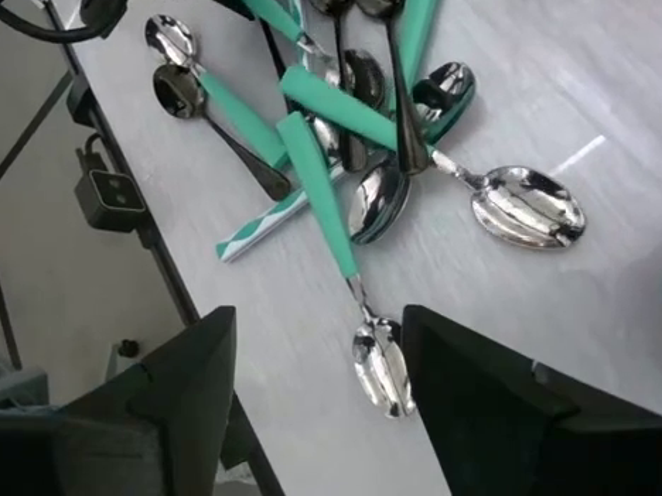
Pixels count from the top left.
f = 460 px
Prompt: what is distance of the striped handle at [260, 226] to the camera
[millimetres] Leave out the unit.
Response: 322

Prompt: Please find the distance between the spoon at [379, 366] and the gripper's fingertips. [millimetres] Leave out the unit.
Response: 171

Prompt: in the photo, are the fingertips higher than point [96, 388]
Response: yes

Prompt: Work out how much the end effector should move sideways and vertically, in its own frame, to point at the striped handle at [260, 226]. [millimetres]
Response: 19 left and 46 down

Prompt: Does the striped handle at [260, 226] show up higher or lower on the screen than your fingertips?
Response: higher

